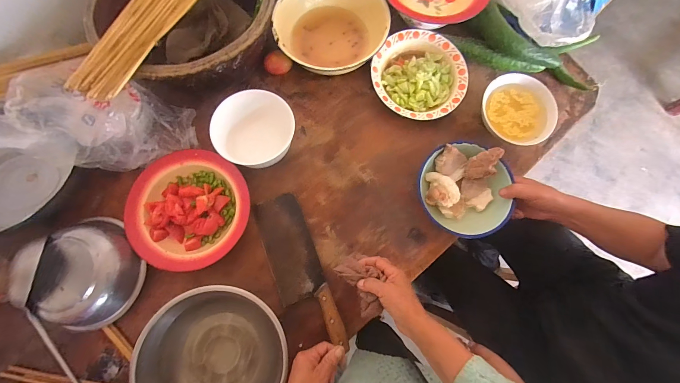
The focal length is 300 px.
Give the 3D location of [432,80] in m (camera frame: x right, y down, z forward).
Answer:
(0.200, -0.240, 0.640)

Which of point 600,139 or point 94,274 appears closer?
point 94,274

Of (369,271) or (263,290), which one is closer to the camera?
(369,271)

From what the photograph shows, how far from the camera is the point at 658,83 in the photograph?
1.573m

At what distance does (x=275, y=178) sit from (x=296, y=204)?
0.227 feet

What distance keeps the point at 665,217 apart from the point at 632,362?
1.416m

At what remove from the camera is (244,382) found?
1.703 ft

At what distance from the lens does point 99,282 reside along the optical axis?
1.568 feet

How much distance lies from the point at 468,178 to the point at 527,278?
15.08 inches

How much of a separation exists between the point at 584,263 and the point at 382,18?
2.461ft

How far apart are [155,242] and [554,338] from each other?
791 millimetres

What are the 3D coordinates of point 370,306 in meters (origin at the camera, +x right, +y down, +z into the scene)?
(0.047, 0.180, 0.463)

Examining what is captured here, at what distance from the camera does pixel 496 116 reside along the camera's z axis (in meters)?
0.616

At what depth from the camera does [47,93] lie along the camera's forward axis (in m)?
0.499

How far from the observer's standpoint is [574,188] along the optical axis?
1.394 m

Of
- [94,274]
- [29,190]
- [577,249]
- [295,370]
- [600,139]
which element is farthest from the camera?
[600,139]

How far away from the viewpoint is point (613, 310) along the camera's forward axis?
1.824ft

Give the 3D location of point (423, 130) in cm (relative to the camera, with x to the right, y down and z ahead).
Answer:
(18.4, -13.6, 65.6)

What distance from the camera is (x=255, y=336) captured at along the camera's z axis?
1.732 ft

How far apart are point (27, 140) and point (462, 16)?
82.3 cm

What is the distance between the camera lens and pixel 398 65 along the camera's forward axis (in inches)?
26.18

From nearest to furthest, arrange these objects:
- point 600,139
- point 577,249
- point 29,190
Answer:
point 29,190
point 577,249
point 600,139

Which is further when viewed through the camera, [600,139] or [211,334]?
[600,139]
